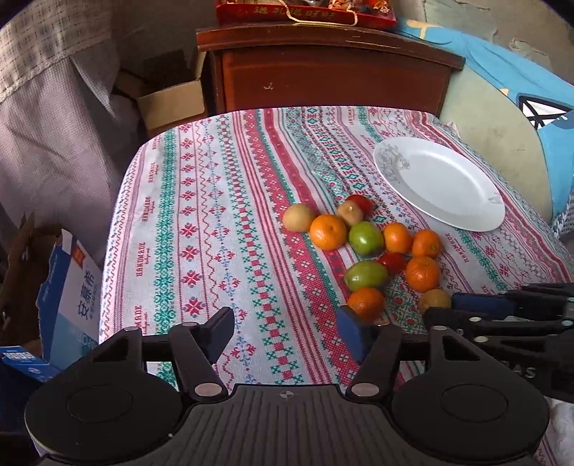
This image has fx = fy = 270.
Roughly how far is the blue carton at (68,298) from the spot at pixel (182,96) in the actual scene? Reply in plain English.
Answer: approx 15.9 inches
what depth is the dark wooden cabinet at (330,75) at
Reply in plain English.
Answer: 13.8 inches from the camera.
I'd like the distance from the camera to the blue carton at (68,298). Reply in plain English.
Answer: 12.1 inches from the camera.
How far is the spot at pixel (291,241) from me, looking through this camera? Reply in plain English.
Answer: The camera is 9.8 inches from the spot at pixel (291,241).
Which object, the spot at pixel (182,96) or the spot at pixel (457,433), has more distance to the camera? Reply in plain English.
Answer: The spot at pixel (182,96) is further.
Compared with the spot at pixel (334,147), is the spot at pixel (398,333) farther from the camera?
Answer: no
Based on this photo, what's the distance between the spot at pixel (72,147) and the dark wooden cabinet at (330,75)? Reply in plain English.
Answer: Close to 17.2 inches.
